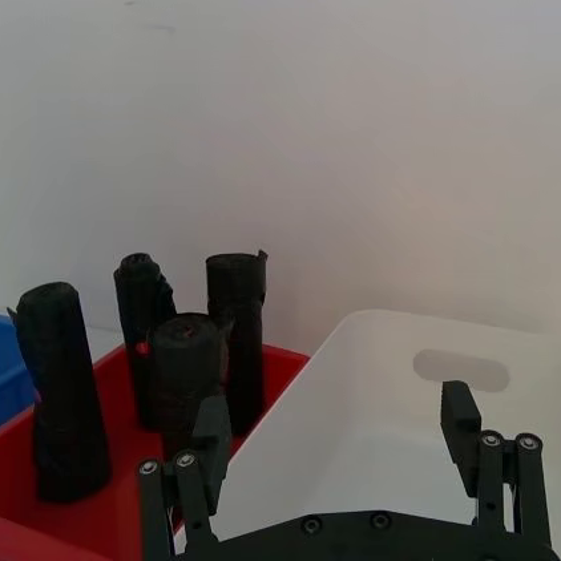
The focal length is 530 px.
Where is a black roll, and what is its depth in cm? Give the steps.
Pixel: (69, 438)
Endpoints: (47, 285), (76, 498)
Size in the image = sqrt((76 - 47)^2 + (498 - 285)^2) = 215 px
True size ≈ 16.0 cm
Depth = focal length * true size / size in the image = 530 * 16.0 / 215 = 39.4 cm
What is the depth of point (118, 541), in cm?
36.1
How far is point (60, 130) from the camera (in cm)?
58.2
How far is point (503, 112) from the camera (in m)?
0.441
